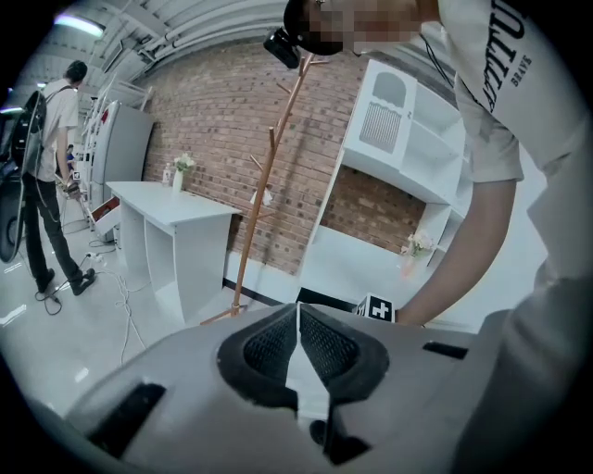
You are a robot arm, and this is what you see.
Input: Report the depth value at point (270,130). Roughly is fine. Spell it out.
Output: four hundred forty-two millimetres
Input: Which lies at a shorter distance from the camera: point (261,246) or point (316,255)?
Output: point (316,255)
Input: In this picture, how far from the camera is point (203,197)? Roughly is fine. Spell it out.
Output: one thousand thirty-seven millimetres
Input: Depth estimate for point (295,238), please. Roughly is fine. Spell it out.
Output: one thousand forty-four millimetres
